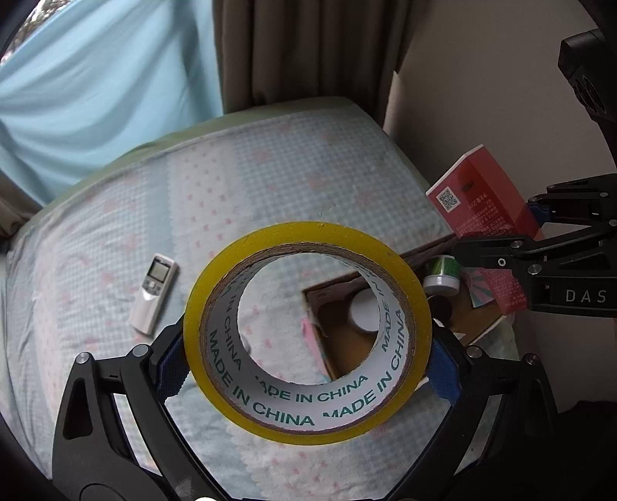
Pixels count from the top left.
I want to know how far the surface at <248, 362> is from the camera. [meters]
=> 0.107 meters.
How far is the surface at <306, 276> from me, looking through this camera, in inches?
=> It's about 16.0 inches away.
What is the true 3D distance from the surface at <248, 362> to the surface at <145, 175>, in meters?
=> Close to 0.596 meters.
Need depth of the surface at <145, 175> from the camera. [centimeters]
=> The surface at <145, 175> sits about 49.7 centimeters away.
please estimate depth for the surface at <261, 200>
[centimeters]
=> 47.5 centimeters or so.
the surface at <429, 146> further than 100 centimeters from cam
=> No
